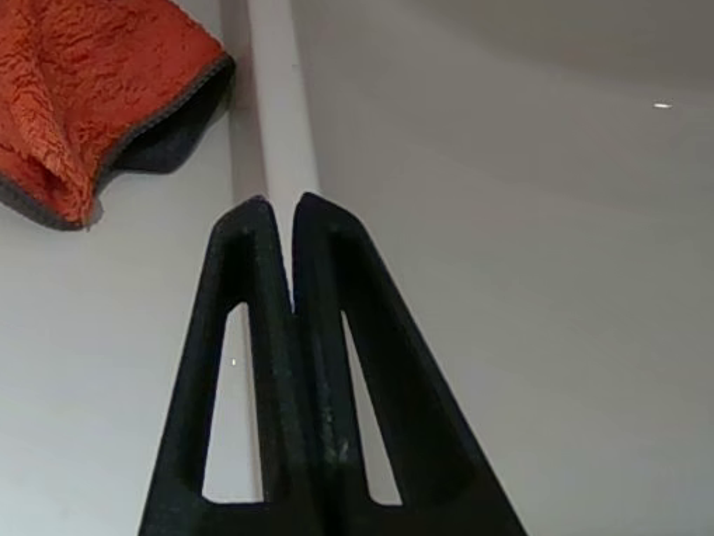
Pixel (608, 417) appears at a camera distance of 36.5 centimeters.
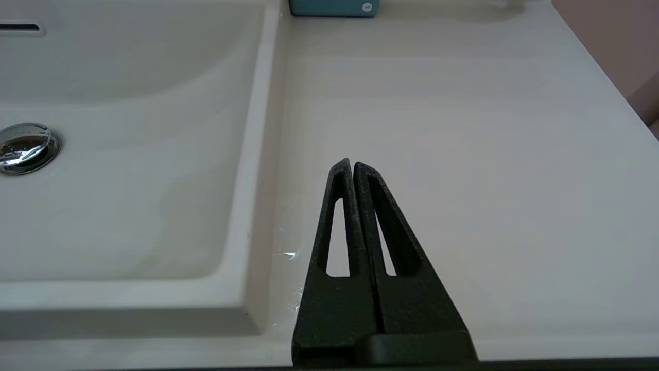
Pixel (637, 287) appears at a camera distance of 25.0 centimeters.
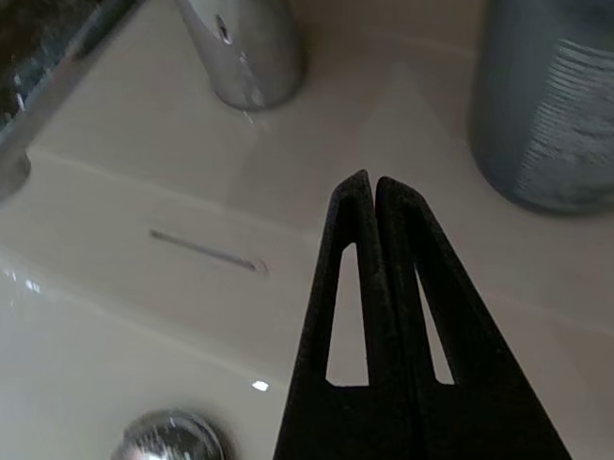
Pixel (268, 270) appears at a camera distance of 28.0 centimeters.
